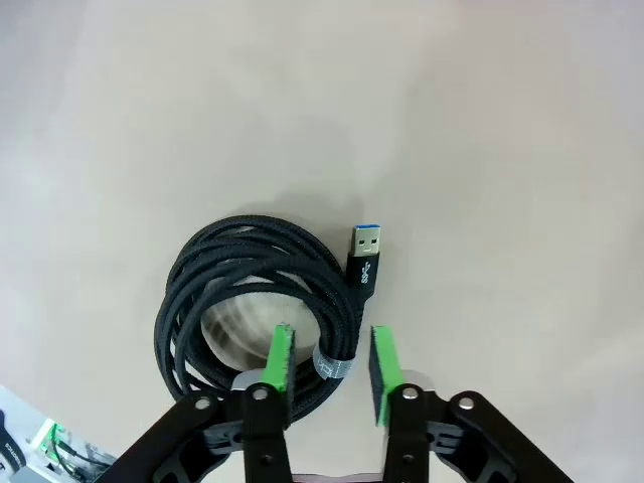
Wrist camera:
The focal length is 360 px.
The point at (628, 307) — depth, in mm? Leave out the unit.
171
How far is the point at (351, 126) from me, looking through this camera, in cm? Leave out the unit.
15.1
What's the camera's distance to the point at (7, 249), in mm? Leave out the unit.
190
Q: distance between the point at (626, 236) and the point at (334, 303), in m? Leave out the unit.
0.171
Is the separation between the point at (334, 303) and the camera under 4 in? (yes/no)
no
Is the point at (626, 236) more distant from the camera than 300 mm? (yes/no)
no
